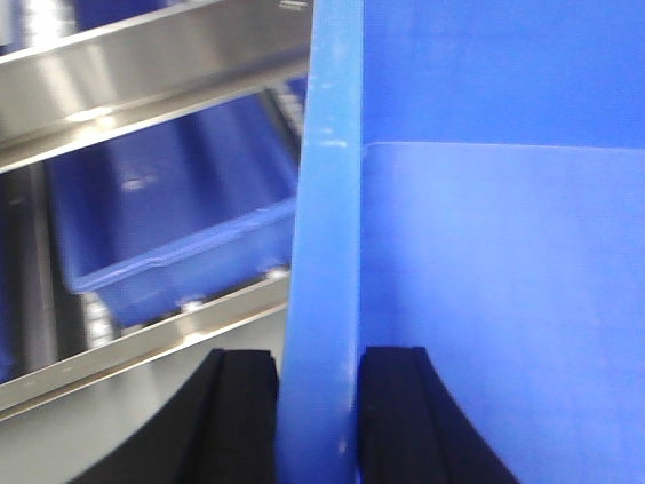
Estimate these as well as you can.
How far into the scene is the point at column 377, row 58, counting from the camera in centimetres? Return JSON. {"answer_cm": 28.0}
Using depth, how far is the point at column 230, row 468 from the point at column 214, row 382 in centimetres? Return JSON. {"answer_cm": 2.0}
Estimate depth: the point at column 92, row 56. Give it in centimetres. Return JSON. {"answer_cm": 42.5}
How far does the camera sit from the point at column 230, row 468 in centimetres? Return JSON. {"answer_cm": 8.0}
